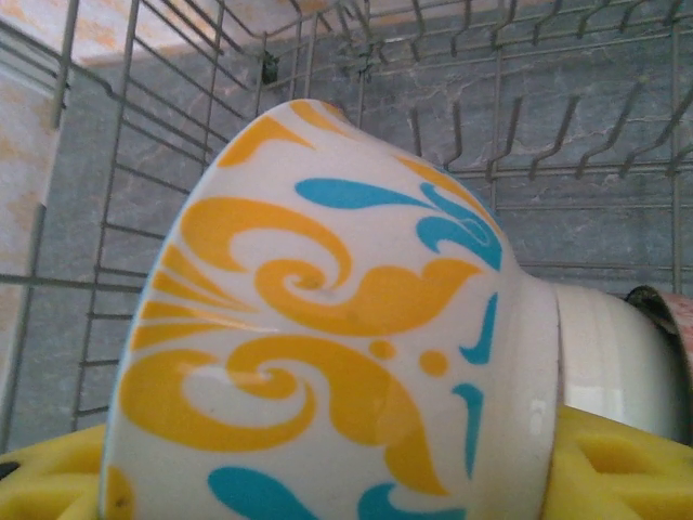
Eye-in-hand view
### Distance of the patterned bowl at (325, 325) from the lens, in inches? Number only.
2.2

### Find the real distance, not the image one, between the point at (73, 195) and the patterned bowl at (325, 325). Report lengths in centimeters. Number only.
58.3

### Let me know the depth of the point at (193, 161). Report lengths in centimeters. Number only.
45.9

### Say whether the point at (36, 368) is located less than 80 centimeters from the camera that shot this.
Yes.

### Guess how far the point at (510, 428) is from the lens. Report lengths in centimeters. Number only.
6.2

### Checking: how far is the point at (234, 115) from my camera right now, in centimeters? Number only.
44.7

